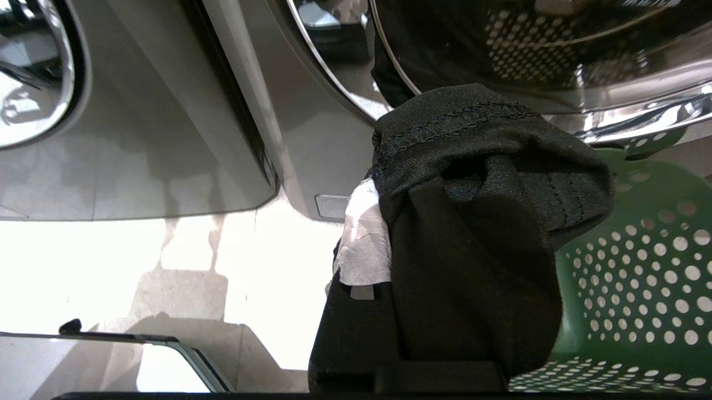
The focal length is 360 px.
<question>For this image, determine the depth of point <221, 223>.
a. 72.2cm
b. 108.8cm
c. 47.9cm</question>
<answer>a. 72.2cm</answer>
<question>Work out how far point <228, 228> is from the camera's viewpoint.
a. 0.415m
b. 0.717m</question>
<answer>b. 0.717m</answer>
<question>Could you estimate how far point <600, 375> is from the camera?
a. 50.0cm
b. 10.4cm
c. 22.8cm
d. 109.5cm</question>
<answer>a. 50.0cm</answer>
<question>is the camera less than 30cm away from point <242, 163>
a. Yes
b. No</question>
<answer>b. No</answer>
